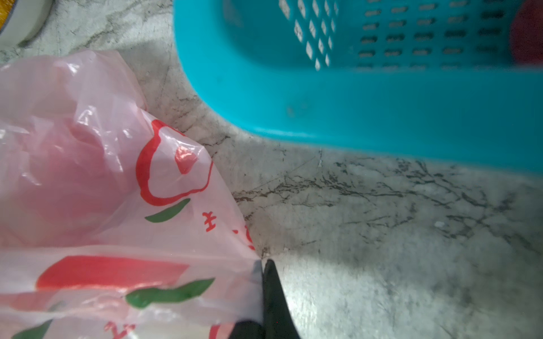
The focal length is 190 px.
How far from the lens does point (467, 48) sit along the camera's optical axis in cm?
10.7

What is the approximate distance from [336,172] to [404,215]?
4.7cm

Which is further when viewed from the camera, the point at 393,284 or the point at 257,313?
the point at 393,284

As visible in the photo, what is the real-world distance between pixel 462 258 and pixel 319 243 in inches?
3.05

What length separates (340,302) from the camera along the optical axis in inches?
4.90

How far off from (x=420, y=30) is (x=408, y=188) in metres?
0.090

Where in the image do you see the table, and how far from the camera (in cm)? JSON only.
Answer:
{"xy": [382, 235], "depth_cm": 12.0}

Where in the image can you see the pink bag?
[88,152]

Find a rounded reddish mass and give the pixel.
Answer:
(68, 176)

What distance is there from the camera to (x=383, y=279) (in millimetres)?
118

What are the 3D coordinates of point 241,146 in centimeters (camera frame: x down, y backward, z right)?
(-1.4, -16.0, -2.0)

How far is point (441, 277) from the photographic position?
4.26 inches

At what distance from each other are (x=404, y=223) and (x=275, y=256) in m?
0.087

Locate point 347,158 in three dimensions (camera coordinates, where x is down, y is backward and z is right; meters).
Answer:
(-0.004, -0.131, 0.057)

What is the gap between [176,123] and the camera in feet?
0.611

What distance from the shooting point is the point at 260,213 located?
5.86 inches

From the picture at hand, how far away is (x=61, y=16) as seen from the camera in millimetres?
286

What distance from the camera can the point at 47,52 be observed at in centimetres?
29.0

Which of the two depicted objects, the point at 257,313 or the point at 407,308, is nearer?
the point at 257,313
